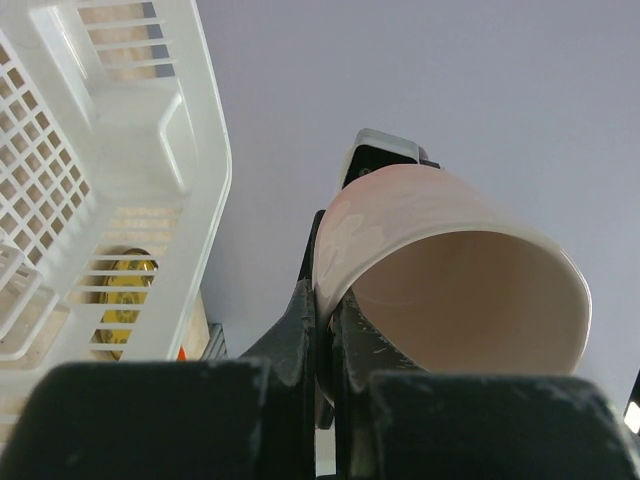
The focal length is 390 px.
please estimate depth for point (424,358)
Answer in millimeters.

171 millimeters.

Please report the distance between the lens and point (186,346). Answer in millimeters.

693 millimeters.

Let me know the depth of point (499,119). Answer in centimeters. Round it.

67 centimeters.

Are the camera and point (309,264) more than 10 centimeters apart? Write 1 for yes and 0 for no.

1

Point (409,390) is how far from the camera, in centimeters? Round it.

3 centimeters.

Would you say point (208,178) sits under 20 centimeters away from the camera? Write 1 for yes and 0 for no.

0

